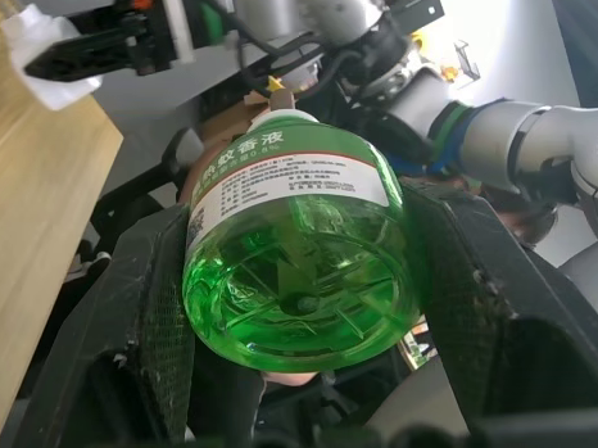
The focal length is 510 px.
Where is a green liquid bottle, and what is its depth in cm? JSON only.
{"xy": [299, 284], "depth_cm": 8.7}
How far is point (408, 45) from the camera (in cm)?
39.9
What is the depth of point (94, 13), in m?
0.377
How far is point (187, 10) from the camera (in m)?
0.345
